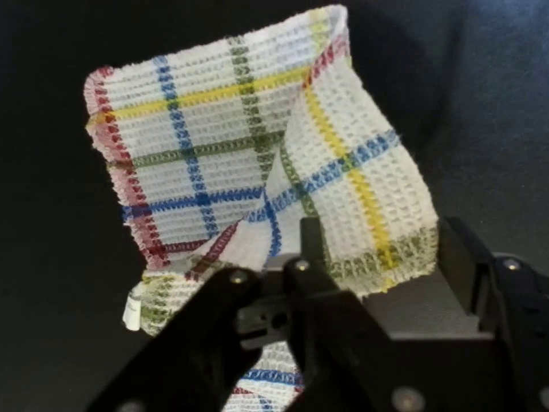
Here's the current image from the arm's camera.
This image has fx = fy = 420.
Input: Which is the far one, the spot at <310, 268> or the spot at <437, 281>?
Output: The spot at <437, 281>
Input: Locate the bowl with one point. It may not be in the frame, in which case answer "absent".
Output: absent
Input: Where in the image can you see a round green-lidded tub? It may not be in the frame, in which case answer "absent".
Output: absent
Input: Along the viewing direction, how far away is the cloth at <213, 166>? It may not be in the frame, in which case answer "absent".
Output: About 22.9 cm
